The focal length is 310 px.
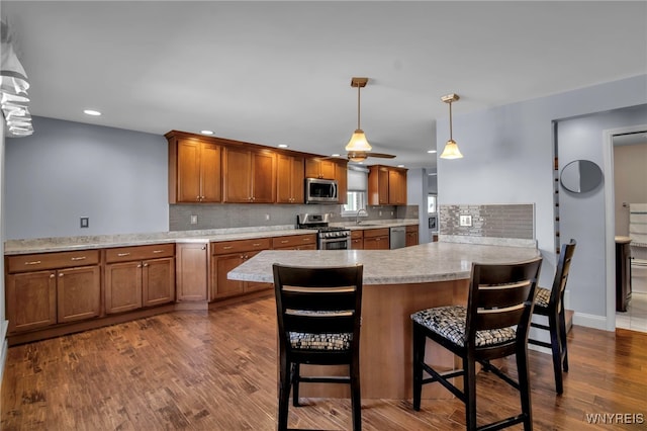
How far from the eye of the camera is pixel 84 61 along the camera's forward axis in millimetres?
2104

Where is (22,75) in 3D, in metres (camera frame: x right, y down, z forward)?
(-1.49, -0.69, 1.56)

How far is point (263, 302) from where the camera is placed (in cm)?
424

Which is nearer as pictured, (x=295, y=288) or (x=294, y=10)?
(x=294, y=10)

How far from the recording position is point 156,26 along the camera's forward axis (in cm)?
173

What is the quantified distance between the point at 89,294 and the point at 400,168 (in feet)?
21.4

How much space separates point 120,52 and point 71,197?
7.52 feet

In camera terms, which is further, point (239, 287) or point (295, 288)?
point (239, 287)

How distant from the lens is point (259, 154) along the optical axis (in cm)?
488

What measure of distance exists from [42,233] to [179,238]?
1.34 metres

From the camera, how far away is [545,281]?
279 cm

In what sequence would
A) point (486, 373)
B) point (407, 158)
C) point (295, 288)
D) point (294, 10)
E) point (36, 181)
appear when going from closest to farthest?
1. point (294, 10)
2. point (295, 288)
3. point (486, 373)
4. point (36, 181)
5. point (407, 158)

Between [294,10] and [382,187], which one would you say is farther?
[382,187]

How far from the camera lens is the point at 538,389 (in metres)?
2.10

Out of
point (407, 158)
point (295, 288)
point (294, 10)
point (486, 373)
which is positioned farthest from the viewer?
point (407, 158)

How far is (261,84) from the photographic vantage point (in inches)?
98.9

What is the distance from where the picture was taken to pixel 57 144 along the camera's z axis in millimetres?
3395

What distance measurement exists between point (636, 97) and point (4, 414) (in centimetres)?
481

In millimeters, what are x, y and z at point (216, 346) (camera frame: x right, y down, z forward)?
(-967, 1187, 2854)

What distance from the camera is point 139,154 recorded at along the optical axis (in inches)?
156

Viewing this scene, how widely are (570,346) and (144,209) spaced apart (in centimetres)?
472

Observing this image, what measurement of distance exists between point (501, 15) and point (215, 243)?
3.51 m

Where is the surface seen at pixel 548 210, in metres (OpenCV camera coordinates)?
(1.96, -0.04, 2.74)
